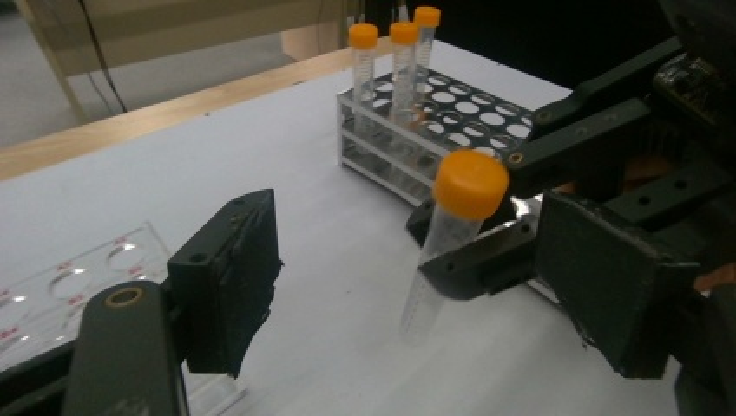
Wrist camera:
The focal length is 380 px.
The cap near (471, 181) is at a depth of 10.8 centimeters.
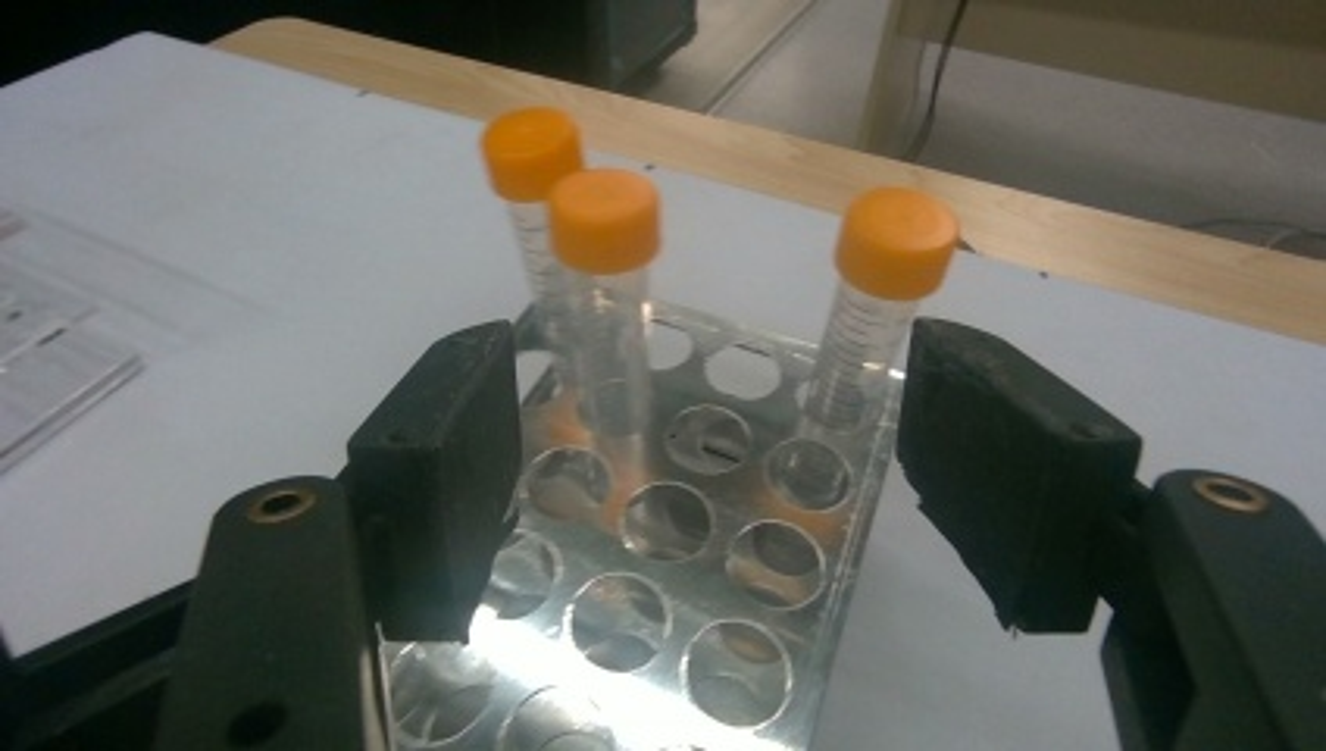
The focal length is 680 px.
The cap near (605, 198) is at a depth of 12.3 centimeters.
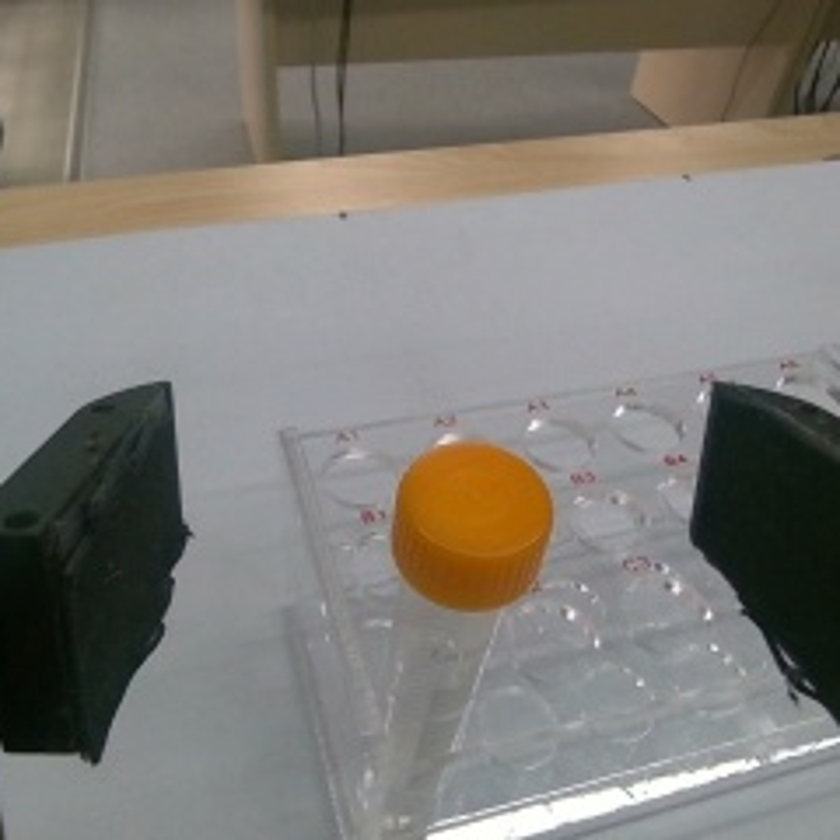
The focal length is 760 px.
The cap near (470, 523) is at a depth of 9.7 centimeters.
